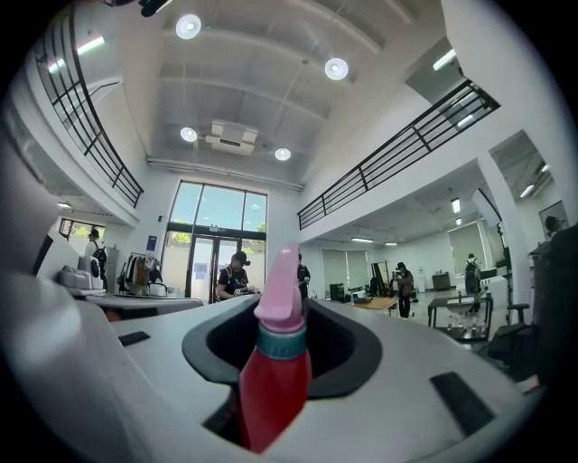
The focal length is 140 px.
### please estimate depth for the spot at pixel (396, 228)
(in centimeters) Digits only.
392.7

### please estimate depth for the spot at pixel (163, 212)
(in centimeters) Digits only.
361.1

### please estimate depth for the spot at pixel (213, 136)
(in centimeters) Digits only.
344.9

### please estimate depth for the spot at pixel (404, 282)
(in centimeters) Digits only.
266.8

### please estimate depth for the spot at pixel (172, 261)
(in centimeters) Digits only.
354.0

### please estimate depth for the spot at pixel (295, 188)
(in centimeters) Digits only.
561.0

